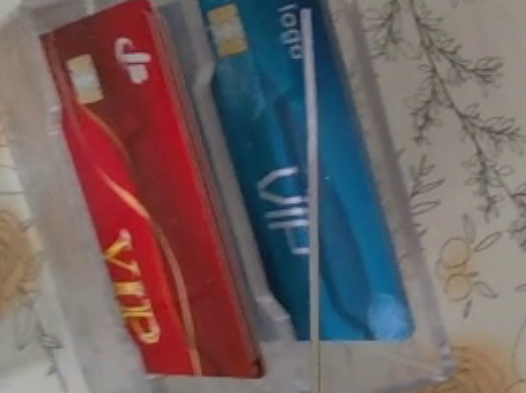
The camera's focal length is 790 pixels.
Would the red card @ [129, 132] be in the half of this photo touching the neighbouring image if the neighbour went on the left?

yes

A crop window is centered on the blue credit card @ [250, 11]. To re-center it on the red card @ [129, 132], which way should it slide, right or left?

left

